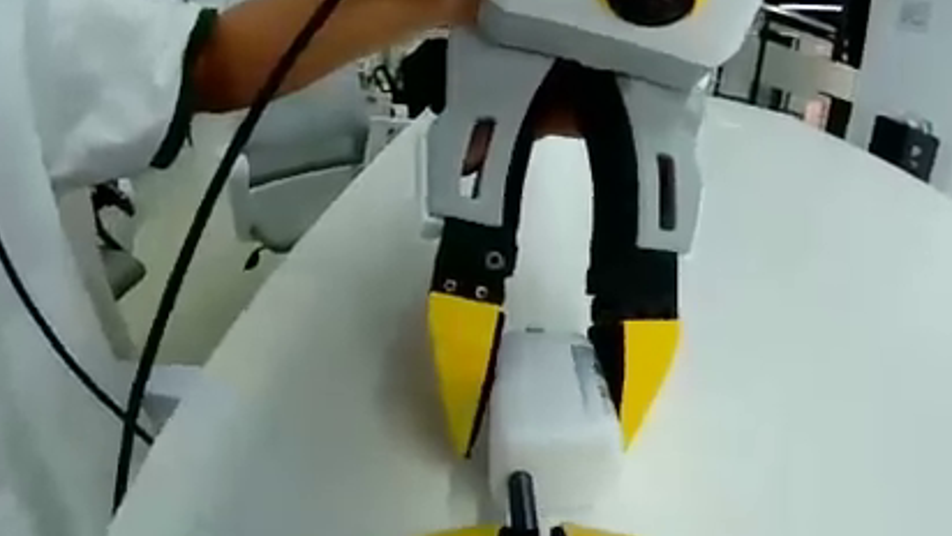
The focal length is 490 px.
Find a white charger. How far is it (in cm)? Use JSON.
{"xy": [553, 412], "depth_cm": 12.9}
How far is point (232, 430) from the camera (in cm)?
15.1
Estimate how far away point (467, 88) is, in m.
0.14
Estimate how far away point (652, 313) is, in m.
0.15
